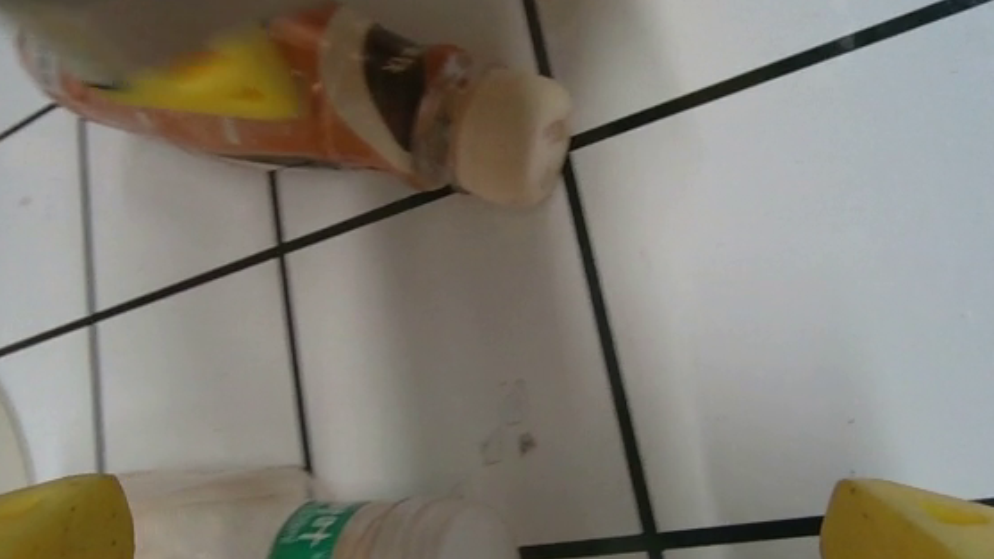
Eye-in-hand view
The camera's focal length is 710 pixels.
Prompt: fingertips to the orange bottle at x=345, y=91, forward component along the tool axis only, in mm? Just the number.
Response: 105

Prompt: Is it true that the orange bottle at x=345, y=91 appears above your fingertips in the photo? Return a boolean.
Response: true

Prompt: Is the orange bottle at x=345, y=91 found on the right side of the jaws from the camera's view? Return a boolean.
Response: false

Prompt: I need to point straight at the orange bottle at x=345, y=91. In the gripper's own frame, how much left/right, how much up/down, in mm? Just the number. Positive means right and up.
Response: -32, 31

